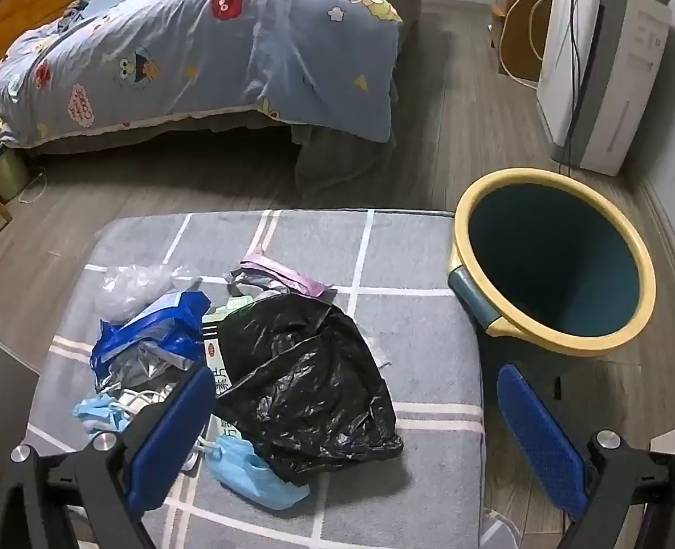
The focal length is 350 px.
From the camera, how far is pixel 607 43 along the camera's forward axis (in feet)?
1.623

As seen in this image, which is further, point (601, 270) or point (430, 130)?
point (430, 130)

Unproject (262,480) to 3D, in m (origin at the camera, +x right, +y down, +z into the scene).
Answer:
(-0.056, 0.149, 0.219)

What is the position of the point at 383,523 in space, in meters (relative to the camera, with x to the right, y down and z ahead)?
(0.033, 0.194, 0.222)

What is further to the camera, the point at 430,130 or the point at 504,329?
the point at 430,130

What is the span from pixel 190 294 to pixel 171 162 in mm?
825

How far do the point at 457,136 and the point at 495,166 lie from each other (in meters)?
0.163

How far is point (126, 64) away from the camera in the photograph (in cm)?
66.5

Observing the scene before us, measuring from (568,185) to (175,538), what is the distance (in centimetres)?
59.2

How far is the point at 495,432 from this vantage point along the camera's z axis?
45.1 centimetres

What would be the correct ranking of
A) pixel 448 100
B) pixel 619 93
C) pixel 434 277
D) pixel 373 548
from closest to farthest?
1. pixel 373 548
2. pixel 434 277
3. pixel 619 93
4. pixel 448 100

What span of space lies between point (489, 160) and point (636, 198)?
46.2 centimetres

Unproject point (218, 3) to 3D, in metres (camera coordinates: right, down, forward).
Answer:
(-0.253, -0.548, 0.525)

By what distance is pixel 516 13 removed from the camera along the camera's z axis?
3.127 ft

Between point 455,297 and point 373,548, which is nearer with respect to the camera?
point 373,548

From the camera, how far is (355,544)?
0.213m

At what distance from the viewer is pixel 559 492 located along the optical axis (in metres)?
0.058

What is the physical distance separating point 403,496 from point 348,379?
0.109 meters

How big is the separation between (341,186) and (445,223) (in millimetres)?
456

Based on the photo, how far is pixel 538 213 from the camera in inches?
16.62

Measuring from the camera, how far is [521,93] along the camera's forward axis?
1.081 metres

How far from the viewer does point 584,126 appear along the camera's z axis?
0.695m

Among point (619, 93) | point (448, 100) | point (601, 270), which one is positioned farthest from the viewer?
point (448, 100)
